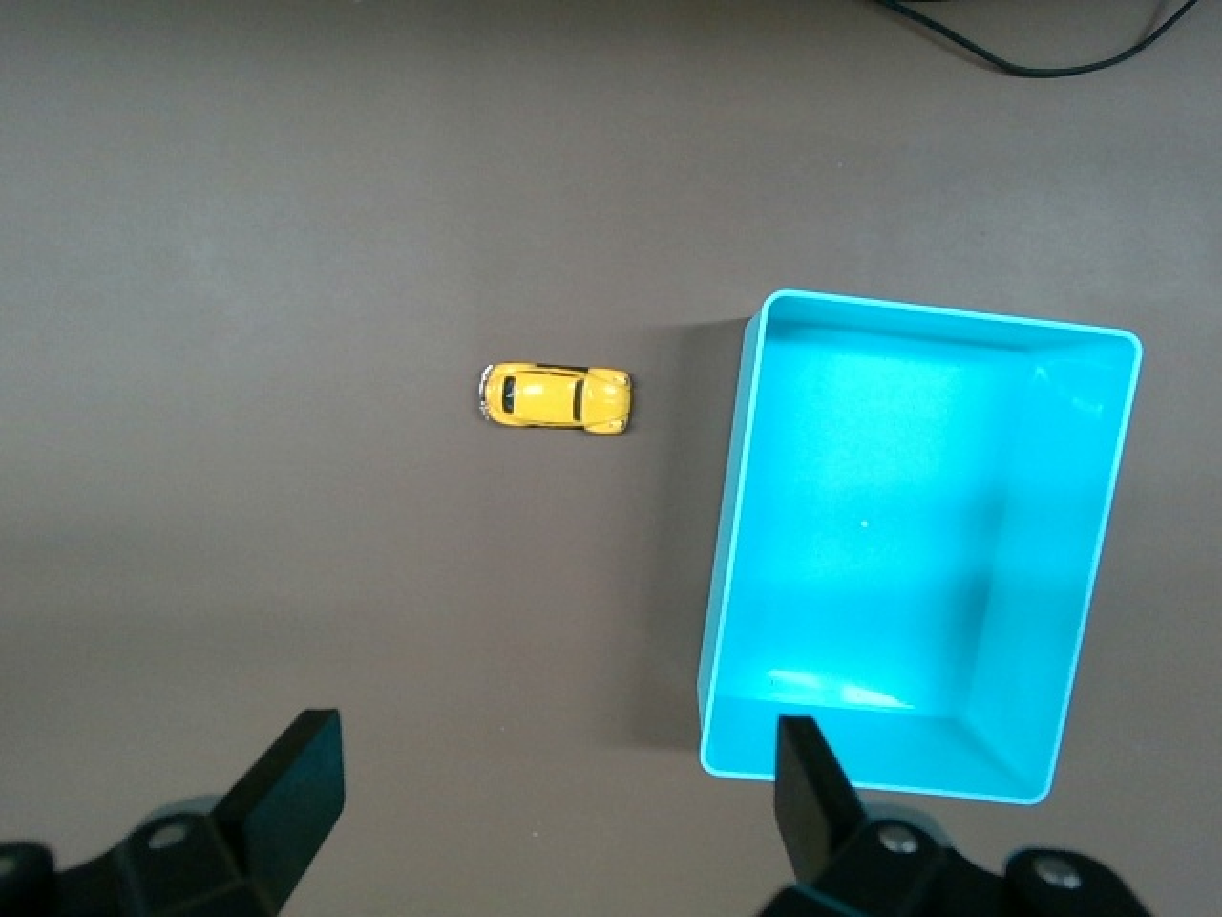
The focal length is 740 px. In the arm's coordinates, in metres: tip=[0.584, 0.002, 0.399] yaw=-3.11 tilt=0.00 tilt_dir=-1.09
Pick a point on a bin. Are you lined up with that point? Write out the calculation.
Bin: pixel (736, 516)
Going straight down, the gripper lands at: (597, 479)
Gap right in the image: about 0.090 m
Gap up in the image: about -0.012 m
Image right, in the arm's axes = (cos(yaw), sin(yaw)) = (cos(-3.11), sin(-3.11)) = (-1.000, -0.032)
Image up, in the arm's axes = (-sin(yaw), cos(yaw)) = (0.032, -1.000)
Move = gap right * image right + gap up * image up = 0.090 * (-1.000, -0.032) + (-0.012) * (0.032, -1.000) = (-0.090, 0.009) m
New position = tip + move = (0.584, 0.002) + (-0.090, 0.009) = (0.494, 0.011) m
Distance to move = sqrt((-0.090)^2 + 0.009^2) = 0.090 m
Lined up (within 0.02 m)? 0.090 >= 0.02, so no
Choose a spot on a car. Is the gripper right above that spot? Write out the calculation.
Car: pixel (556, 396)
Going straight down, the gripper lands at: (597, 479)
Gap right in the image: about -0.027 m
Gap up in the image: about 0.065 m
Image right, in the arm's axes = (cos(yaw), sin(yaw)) = (cos(-3.11), sin(-3.11)) = (-1.000, -0.032)
Image up, in the arm's axes = (-sin(yaw), cos(yaw)) = (0.032, -1.000)
Move = gap right * image right + gap up * image up = -0.027 * (-1.000, -0.032) + 0.065 * (0.032, -1.000) = (0.029, -0.064) m
New position = tip + move = (0.584, 0.002) + (0.029, -0.064) = (0.613, -0.062) m
Distance to move = sqrt(0.029^2 + (-0.064)^2) = 0.070 m
Lined up (within 0.02 m)? 0.070 >= 0.02, so no
